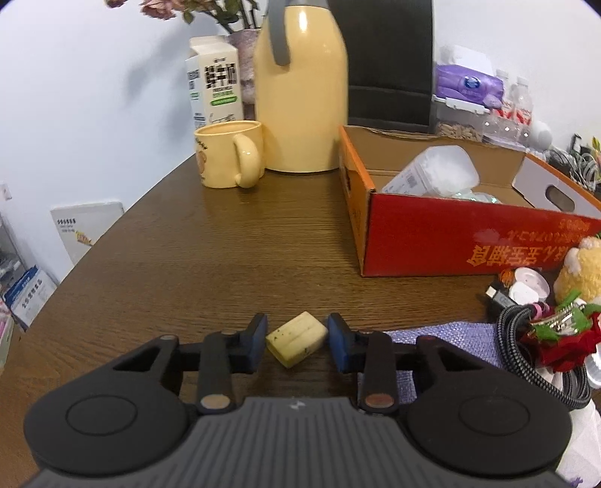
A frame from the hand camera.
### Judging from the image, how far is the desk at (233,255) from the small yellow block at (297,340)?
11.6 cm

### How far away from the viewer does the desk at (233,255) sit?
23.6 cm

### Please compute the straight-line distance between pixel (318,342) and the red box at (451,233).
11.8 cm

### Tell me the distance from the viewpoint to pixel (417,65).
38.7 cm

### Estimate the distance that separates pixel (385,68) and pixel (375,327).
45.4 cm

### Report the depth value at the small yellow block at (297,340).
14.4 cm

